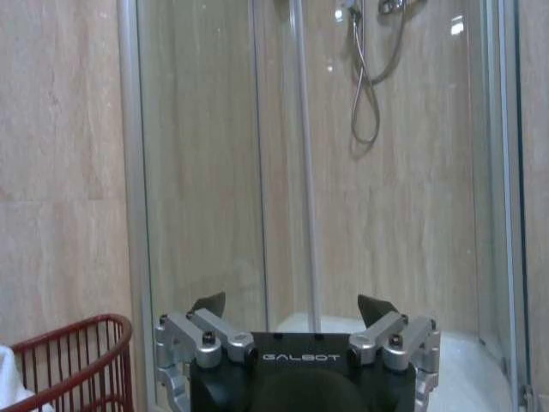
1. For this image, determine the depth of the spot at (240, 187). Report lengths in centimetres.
Roughly 108.2 centimeters.
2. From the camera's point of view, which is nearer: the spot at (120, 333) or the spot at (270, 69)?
The spot at (120, 333).
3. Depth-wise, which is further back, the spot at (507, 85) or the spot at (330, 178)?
The spot at (330, 178).
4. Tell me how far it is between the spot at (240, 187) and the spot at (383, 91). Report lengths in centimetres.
Roughly 67.7 centimeters.
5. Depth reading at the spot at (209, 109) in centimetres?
Roughly 94.2 centimeters.
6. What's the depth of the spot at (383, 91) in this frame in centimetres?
Roughly 118.5 centimeters.
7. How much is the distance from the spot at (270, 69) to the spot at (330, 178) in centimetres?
Roughly 48.3 centimeters.
